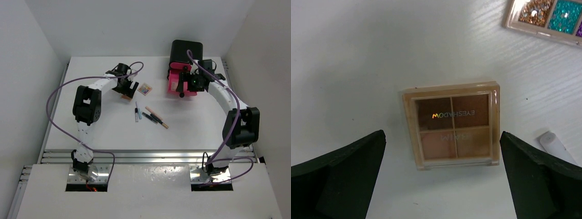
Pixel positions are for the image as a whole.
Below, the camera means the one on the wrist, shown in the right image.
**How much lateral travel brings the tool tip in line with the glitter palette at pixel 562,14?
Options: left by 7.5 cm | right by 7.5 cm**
right by 7.5 cm

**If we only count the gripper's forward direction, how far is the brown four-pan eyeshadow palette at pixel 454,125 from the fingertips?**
0.6 cm.

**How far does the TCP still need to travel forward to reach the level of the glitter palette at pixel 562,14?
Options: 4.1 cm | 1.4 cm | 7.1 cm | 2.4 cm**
4.1 cm

